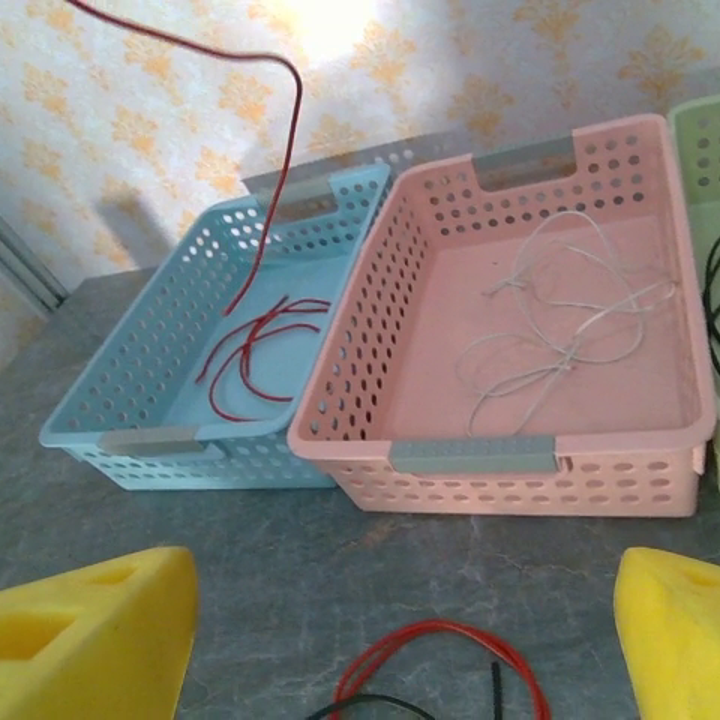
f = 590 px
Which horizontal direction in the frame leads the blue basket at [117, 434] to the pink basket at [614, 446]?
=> right
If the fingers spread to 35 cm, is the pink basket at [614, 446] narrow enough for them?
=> yes
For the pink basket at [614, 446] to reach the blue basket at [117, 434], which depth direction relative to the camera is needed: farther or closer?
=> farther
